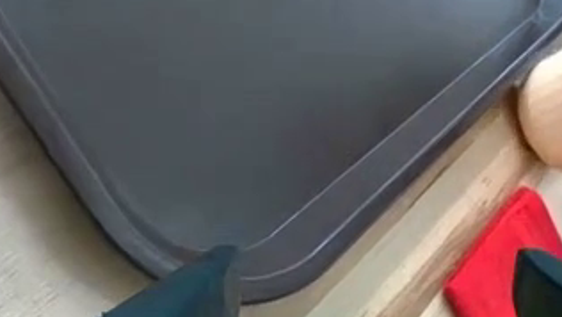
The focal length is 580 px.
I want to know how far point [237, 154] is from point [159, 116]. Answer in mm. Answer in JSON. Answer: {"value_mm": 36}
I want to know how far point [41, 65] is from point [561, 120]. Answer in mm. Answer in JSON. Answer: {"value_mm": 300}
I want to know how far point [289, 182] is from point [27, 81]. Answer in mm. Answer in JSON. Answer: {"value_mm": 114}
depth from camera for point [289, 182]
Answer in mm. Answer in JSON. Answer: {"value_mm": 258}
